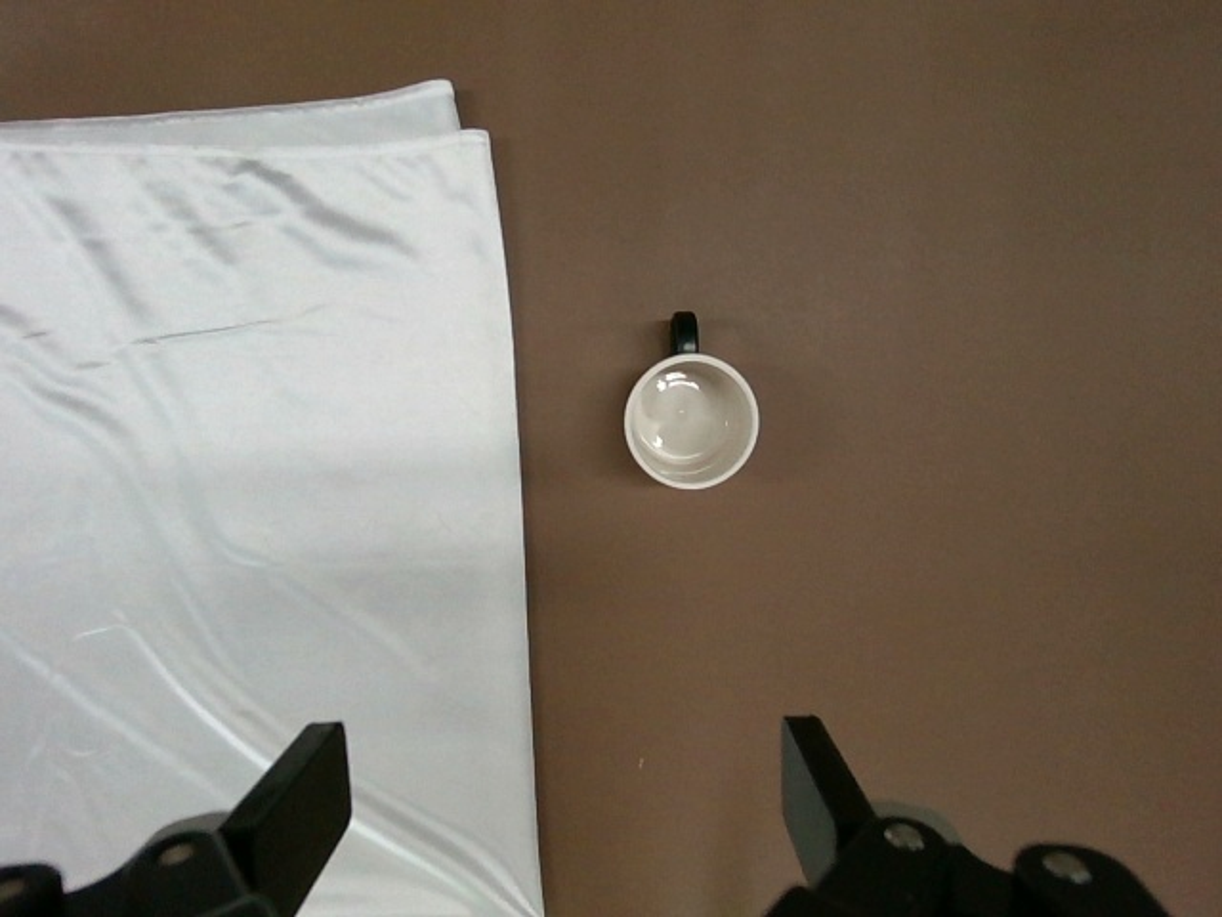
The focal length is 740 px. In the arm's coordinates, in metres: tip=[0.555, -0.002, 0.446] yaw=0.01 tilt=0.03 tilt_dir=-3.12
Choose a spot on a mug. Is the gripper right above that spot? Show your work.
Mug: pixel (692, 421)
Spot straight below the gripper: (610, 470)
Offset right in the picture ~ 0.065 m
Offset up in the picture ~ 0.041 m
Picture right, in the arm's axes = (cos(yaw), sin(yaw)) = (cos(0.01), sin(0.01)) = (1.000, 0.010)
Picture up, in the arm's axes = (-sin(yaw), cos(yaw)) = (-0.010, 1.000)
Move = offset right * picture right + offset up * picture up = 0.065 * (1.000, 0.010) + 0.041 * (-0.010, 1.000) = (0.065, 0.042) m
Goal = tip + move = (0.555, -0.002) + (0.065, 0.042) = (0.620, 0.040) m
Distance to move = sqrt(0.065**2 + 0.042**2) = 0.077 m
Lined up (within 0.02 m)? 0.077 >= 0.02, so no
